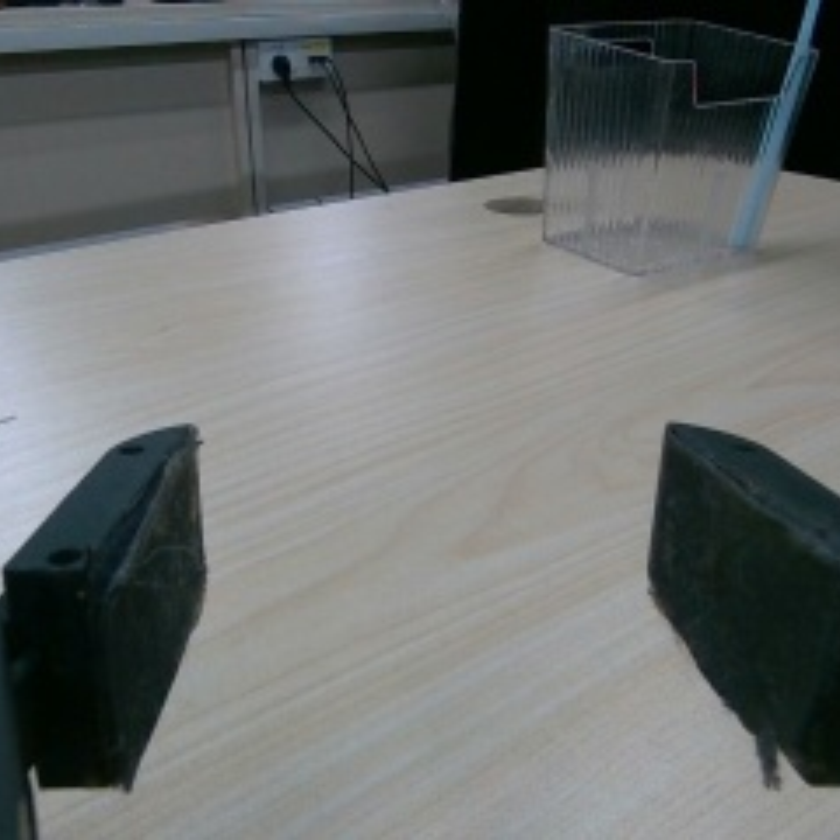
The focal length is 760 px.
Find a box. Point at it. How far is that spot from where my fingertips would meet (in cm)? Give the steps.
Where the fingertips would meet: pixel (432, 470), depth ≈ 11.4 cm
Box: pixel (666, 141), depth ≈ 36.2 cm
Ahead = object depth - fingertip depth = 36.2 - 11.4 = 24.8 cm
Right of the fingertips ≈ 13.3 cm
Down from the fingertips ≈ -14.1 cm
Distance = √(ahead² + right² + down²) = √(24.8² + 13.3² + (-14.1)²) = 31.5 cm
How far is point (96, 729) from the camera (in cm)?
6.9
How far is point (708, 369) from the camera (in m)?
0.309
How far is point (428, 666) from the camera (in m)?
0.177
